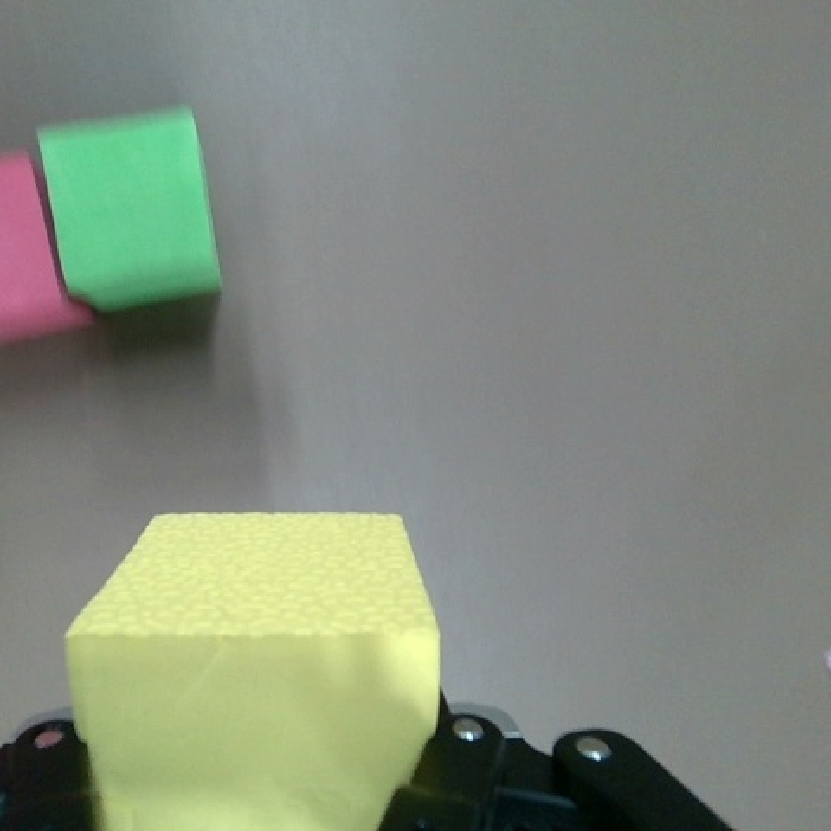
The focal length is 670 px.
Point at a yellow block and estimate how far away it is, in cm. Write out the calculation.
Location: (253, 662)
Endpoints: (70, 672), (438, 672)
Apparent size = 438 - 70 = 368 px
Physical size: about 6.0 cm
Distance from the camera = focal length * physical size / apparent size = 670 * 6.0 / 368 = 10.9 cm
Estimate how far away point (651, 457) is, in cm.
35.0
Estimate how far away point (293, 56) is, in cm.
32.1
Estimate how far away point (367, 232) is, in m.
0.329
